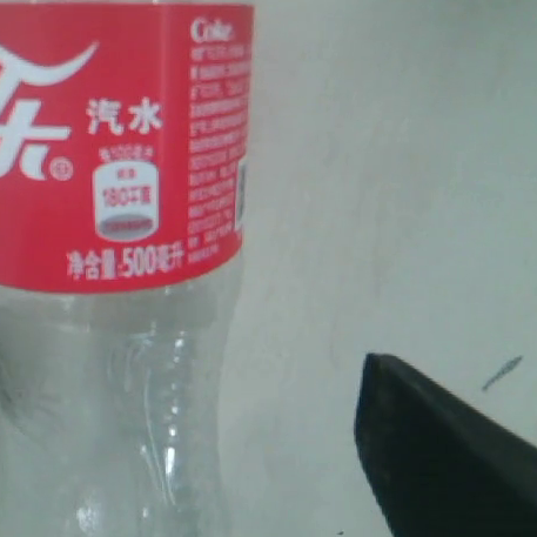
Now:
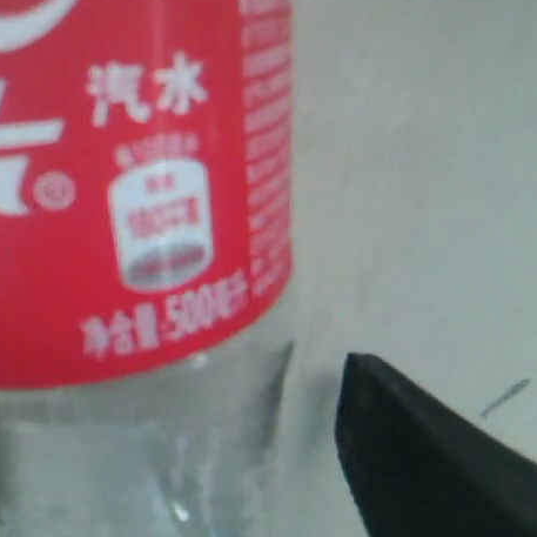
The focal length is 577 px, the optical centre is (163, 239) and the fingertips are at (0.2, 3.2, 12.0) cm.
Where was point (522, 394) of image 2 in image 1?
[517, 369]
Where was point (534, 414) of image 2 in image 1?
[529, 388]
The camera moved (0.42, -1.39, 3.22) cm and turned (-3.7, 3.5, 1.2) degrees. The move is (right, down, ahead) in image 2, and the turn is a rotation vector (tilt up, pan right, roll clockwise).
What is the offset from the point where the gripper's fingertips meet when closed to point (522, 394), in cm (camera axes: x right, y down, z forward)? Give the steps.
Match in image 1: (517, 369)
Lens distortion: small
Corrected for the turn = (517, 369) rotated by (3.7, -3.5, -1.2) degrees = (469, 320)
Disparity in y = 320 - 394 = -74 px
Pixels from centre = 320 - 239 = 81 px
Depth = (focal length * move down - pixels from centre * move ahead) / disparity = (577 * (-1.39) - 81 * 3.22) / (-74) = (-802.03 - 260.82) / (-74) = -1062.85 / (-74) = 14.4 cm
Right of the camera = (x - centre x) * depth / focal length = (522 - 163) * 14.4 / 577 = 9.0 cm
Down from the camera = (y - centre y) * depth / focal length = (394 - 239) * 14.4 / 577 = 3.9 cm
From the fingertips = (right, down, depth) - fingertips = (9.0, 3.9, 14.4) - (0.2, 3.2, 12.0) = (8.8, 0.7, 2.4) cm
Would the fingertips close on that exact spot? no
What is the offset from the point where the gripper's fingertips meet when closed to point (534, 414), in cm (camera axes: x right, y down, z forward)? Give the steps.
Match in image 1: (529, 388)
Lens distortion: small
Corrected for the turn = (529, 388) rotated by (3.7, -3.5, -1.2) degrees = (479, 337)
Disparity in y = 337 - 414 = -77 px
Pixels from centre = 337 - 239 = 98 px
Depth = (focal length * move down - pixels from centre * move ahead) / disparity = (577 * (-1.39) - 98 * 3.22) / (-77) = (-802.03 - 315.56) / (-77) = -1117.59 / (-77) = 14.5 cm
Right of the camera ≈ 9.2 cm
Down from the camera ≈ 4.3 cm
From the fingertips = (right, down, depth) - fingertips = (9.2, 4.3, 14.5) - (0.2, 3.2, 12.0) = (9.0, 1.1, 2.5) cm
Would the fingertips close on that exact spot? no
